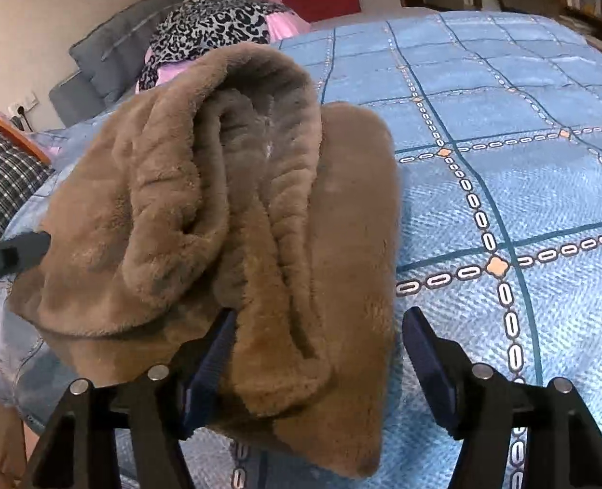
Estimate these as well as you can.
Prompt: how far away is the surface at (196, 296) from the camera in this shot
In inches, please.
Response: approx. 5.0 in

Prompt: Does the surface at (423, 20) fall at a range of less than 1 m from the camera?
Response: yes

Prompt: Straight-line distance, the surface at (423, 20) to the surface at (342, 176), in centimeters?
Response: approx. 65.5 cm

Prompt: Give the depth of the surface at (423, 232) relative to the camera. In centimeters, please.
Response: approx. 16.2 cm

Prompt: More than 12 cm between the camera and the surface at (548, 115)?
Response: yes

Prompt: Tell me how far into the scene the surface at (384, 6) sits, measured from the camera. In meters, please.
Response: approx. 2.686 m

